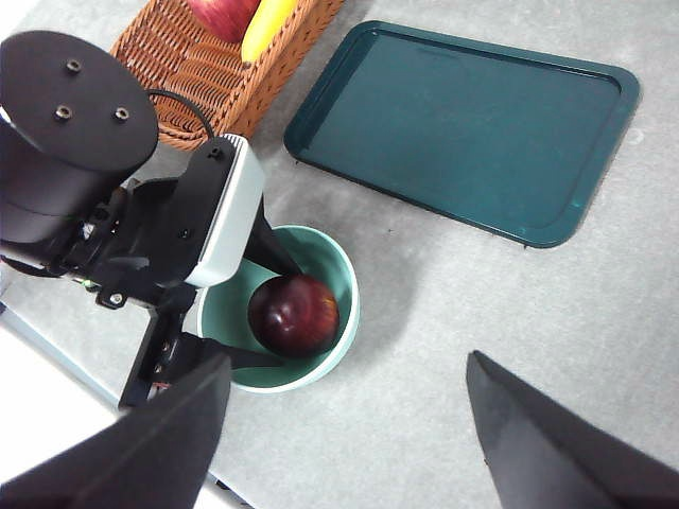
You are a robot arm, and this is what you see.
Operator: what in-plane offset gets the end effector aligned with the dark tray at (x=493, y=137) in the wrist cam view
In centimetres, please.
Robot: 11.8 cm right / 1.9 cm up
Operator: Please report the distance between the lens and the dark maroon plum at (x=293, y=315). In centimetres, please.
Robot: 32.0 cm
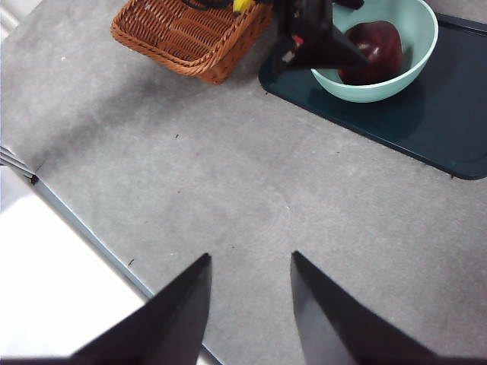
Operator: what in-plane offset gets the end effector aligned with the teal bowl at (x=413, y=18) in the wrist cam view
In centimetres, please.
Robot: 15.8 cm right / 9.9 cm up
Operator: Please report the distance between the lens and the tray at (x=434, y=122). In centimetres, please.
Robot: 32.9 cm
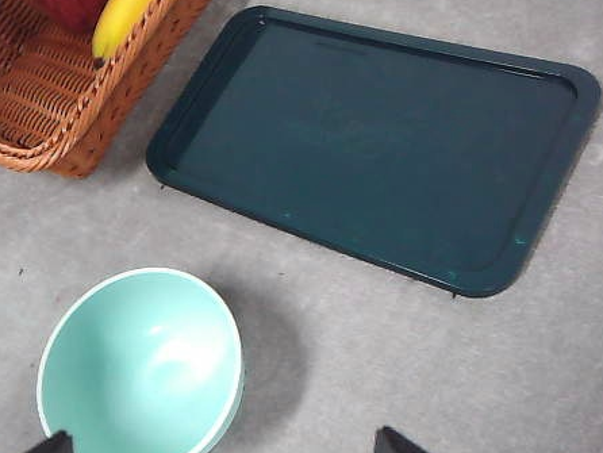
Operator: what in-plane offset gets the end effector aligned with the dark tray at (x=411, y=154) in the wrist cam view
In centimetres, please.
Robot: 12.0 cm right / 1.9 cm up
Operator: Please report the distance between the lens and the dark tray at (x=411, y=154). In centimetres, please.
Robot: 38.8 cm
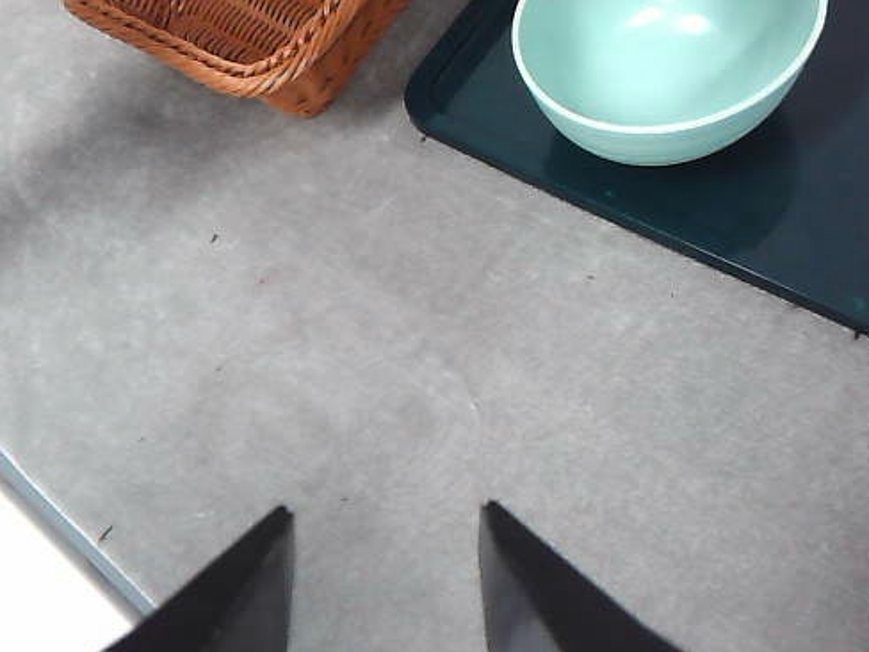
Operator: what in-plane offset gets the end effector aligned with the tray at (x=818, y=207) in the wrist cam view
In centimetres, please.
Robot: 17.7 cm right / 0.2 cm up
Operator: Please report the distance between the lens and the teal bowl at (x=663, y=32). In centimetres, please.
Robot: 38.2 cm
